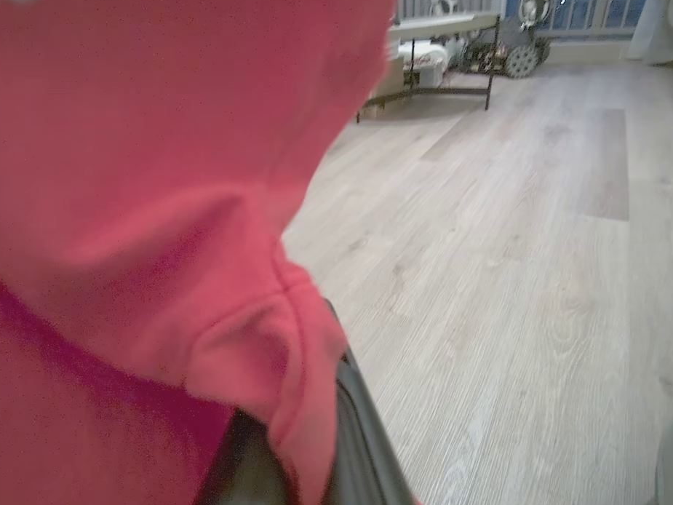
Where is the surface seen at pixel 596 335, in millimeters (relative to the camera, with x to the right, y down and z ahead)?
(500, 161, 742)

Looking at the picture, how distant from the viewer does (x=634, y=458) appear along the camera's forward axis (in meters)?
0.554

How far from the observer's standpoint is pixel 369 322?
82.5cm

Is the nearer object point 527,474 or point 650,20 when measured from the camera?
point 527,474

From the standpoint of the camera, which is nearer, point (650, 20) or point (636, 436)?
point (636, 436)

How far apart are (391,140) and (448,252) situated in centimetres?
98.3

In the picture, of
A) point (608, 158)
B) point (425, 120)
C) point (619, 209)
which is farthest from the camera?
point (425, 120)

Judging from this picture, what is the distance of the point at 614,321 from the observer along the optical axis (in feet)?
2.515

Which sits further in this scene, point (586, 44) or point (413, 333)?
point (586, 44)

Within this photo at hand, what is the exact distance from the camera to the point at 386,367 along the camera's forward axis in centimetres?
72.2

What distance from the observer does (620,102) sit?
1.893 meters

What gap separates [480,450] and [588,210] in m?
0.851

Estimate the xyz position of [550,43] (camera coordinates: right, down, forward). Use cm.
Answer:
(162.7, -159.8, 288.7)

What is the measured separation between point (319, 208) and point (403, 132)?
0.846 meters

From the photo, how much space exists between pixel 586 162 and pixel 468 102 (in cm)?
101.5

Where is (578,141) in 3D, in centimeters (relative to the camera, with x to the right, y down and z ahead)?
(97.0, -44.6, 154.0)

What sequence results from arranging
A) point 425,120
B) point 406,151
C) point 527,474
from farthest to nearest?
1. point 425,120
2. point 406,151
3. point 527,474

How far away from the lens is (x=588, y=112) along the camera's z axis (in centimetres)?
182.5

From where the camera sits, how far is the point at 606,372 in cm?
67.5

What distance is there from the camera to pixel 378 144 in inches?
70.62

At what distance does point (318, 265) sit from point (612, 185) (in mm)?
980

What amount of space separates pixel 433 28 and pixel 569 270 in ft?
4.679

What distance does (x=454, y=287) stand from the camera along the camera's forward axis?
0.897 metres
